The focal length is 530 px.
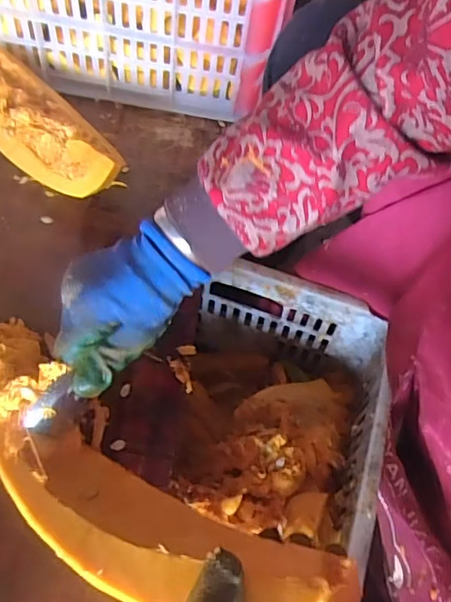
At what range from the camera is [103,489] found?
367 millimetres

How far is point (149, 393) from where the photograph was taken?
0.459 meters

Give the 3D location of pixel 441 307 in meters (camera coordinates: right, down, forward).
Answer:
(0.152, 0.004, 0.370)

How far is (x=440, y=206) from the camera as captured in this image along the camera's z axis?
0.442 meters

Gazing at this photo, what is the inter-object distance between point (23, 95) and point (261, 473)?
483 mm

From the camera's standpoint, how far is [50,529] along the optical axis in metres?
0.311

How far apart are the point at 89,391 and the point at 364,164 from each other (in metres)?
0.245

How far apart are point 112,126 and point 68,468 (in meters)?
0.448

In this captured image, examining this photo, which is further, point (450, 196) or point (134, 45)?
point (134, 45)

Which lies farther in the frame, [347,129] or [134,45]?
[134,45]

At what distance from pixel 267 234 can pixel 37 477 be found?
0.220 m

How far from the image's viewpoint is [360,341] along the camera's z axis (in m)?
0.614

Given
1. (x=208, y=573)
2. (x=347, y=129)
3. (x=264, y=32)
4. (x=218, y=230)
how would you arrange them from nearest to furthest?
(x=208, y=573), (x=347, y=129), (x=218, y=230), (x=264, y=32)

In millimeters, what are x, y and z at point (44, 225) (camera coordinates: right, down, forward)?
(-188, -79, 546)

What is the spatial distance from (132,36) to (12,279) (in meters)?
0.316

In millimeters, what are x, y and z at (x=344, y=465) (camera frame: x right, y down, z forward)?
(126, 174, 564)

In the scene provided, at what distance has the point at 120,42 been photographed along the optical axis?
616mm

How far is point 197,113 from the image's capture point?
692 mm

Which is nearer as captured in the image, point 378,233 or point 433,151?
point 433,151

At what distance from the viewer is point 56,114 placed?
581 mm

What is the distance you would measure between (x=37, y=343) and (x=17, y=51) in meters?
0.398

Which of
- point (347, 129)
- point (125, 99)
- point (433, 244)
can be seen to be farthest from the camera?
point (125, 99)

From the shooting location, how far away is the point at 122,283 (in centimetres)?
36.9
